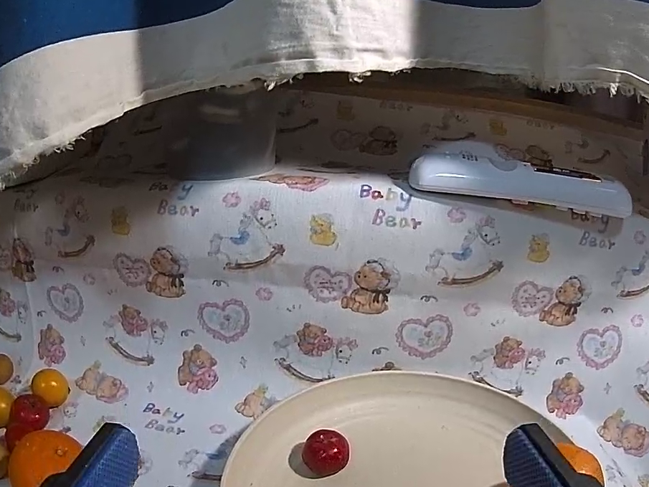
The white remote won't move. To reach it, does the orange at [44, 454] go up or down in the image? up
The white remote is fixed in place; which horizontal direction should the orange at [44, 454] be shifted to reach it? right
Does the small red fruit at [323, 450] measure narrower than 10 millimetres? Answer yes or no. no
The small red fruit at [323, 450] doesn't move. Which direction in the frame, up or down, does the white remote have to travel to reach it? down
